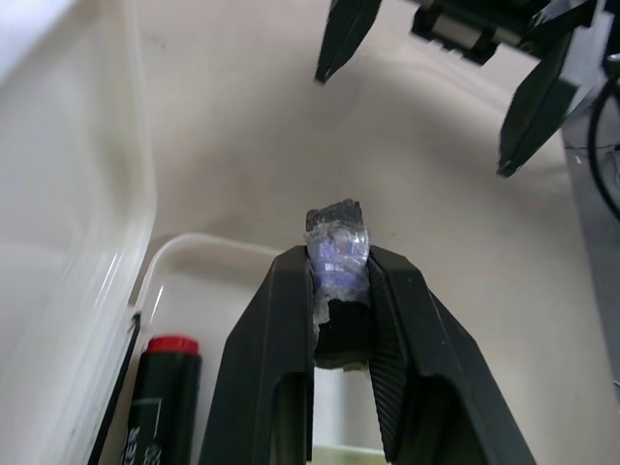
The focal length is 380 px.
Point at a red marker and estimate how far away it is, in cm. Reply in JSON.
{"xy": [163, 397], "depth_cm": 11.2}
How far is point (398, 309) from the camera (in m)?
0.069
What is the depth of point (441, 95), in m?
0.231
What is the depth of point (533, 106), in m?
0.124
